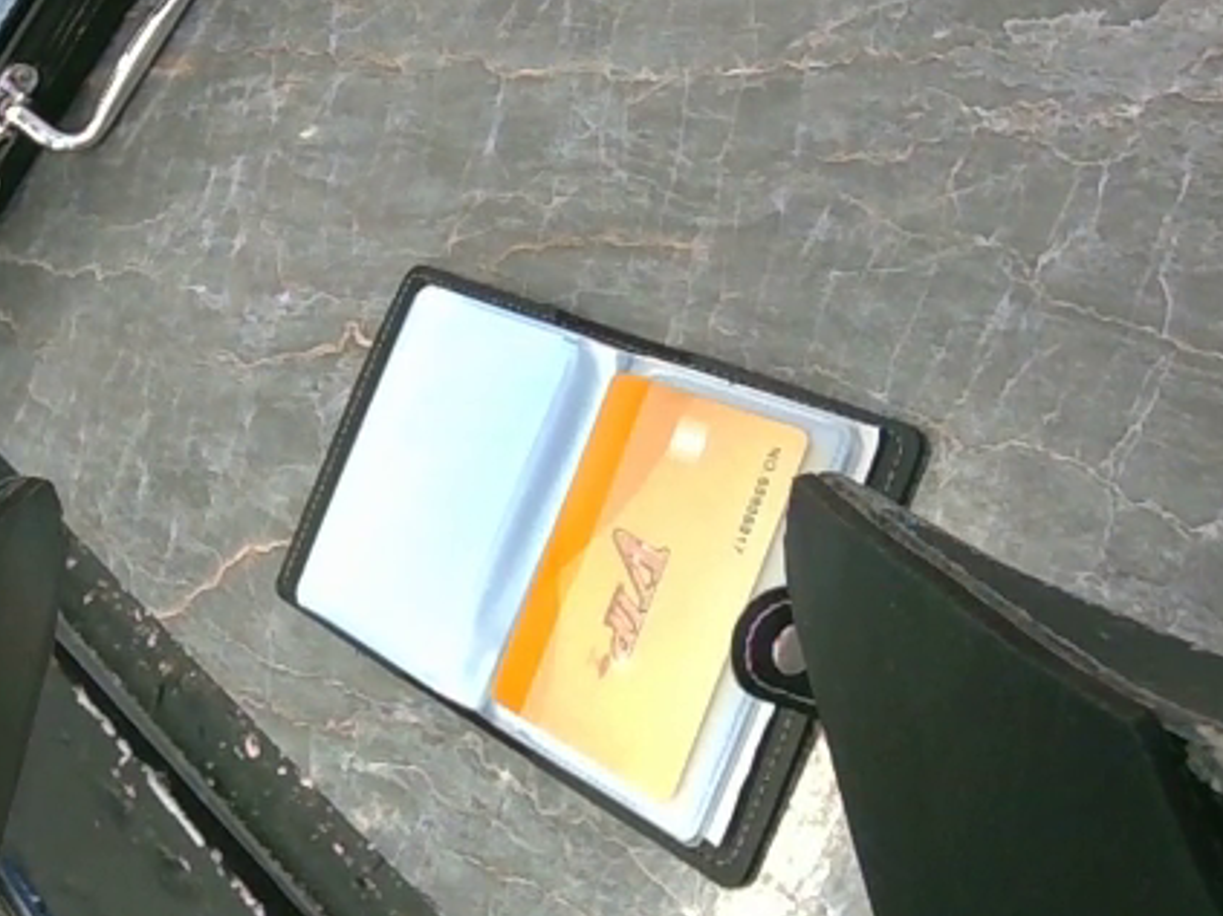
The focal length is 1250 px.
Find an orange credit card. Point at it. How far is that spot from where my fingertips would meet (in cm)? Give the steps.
Where the fingertips would meet: at (423, 501), depth ≈ 14.9 cm
Orange credit card: at (657, 553), depth ≈ 28.4 cm
Ahead = object depth - fingertip depth = 28.4 - 14.9 = 13.5 cm
Right of the fingertips ≈ 5.2 cm
Down from the fingertips ≈ 2.7 cm
Distance = √(ahead² + right² + down²) = √(13.5² + 5.2² + 2.7²) = 14.7 cm
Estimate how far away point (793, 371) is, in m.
0.286
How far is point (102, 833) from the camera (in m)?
0.381
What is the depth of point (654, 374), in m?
0.299
